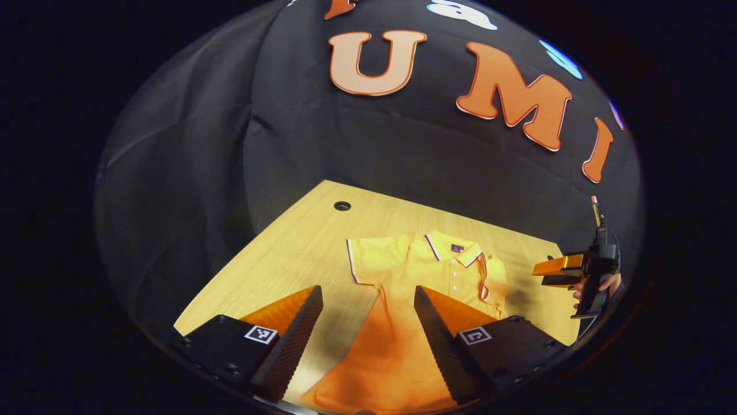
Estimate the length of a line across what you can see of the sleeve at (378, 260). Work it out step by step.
True size ≈ 13.2 cm
Edge pixels: (349, 263), (406, 258)
Size in the image = sqrt((406 - 349)^2 + (263 - 258)^2) = 57 px
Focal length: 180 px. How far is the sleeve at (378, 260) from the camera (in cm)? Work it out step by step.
Depth = focal length * true size / size in the image = 180 * 13.2 / 57 = 41.7 cm
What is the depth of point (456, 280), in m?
0.362
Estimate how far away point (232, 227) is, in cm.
61.1
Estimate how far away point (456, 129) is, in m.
0.448
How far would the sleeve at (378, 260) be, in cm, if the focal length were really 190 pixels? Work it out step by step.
Depth = focal length * true size / size in the image = 190 * 13.2 / 57 = 44.0 cm
